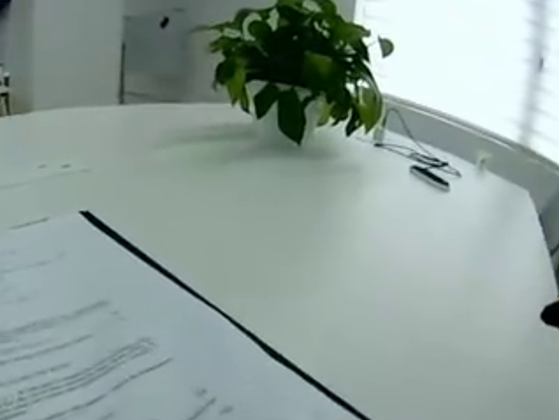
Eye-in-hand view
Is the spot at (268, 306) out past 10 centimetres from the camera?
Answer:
yes
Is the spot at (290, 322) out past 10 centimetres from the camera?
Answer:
yes
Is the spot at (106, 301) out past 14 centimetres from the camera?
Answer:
yes
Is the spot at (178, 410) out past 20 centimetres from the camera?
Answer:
no
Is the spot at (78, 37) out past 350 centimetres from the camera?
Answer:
no
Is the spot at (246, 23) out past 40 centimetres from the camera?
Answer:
yes
